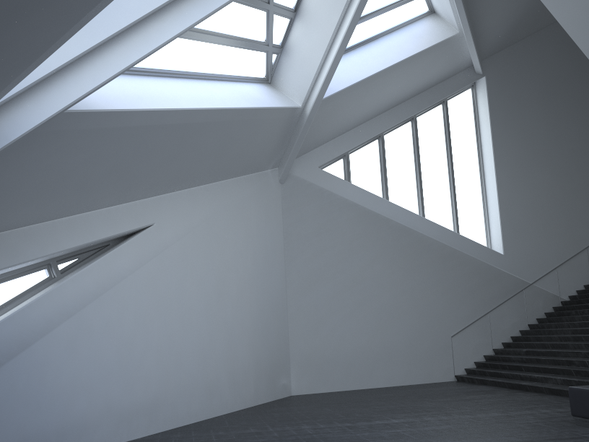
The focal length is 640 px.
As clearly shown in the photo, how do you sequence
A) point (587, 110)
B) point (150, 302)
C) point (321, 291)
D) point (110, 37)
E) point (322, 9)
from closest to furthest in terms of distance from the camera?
point (110, 37)
point (150, 302)
point (322, 9)
point (321, 291)
point (587, 110)

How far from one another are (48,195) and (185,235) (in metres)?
3.73

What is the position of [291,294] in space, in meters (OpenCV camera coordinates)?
(-0.09, 1.93, 16.81)

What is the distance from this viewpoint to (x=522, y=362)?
17.2 metres

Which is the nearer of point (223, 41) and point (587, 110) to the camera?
point (223, 41)

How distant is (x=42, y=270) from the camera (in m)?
9.65

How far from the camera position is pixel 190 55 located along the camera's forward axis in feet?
39.2

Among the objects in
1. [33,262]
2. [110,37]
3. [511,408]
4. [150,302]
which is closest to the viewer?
[110,37]

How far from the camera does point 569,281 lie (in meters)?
21.3

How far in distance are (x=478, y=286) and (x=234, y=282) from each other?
8911 mm

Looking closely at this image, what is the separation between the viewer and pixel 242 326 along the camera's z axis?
14111 millimetres

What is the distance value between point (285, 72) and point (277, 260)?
468 centimetres

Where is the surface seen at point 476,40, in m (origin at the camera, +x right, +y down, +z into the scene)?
(5.49, -5.45, 19.82)

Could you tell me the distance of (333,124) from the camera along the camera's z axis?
57.8ft

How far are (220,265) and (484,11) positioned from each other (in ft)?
36.4

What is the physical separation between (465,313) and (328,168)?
5.95 m

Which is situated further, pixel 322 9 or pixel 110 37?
pixel 322 9

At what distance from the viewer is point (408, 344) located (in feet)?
59.6

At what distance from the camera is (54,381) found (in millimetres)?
8561

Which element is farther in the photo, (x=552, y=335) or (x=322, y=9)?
(x=552, y=335)

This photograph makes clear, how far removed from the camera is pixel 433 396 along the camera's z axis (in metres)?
14.7

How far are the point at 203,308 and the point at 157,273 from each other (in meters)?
1.72

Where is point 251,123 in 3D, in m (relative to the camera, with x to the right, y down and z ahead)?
(-0.91, -2.05, 13.57)
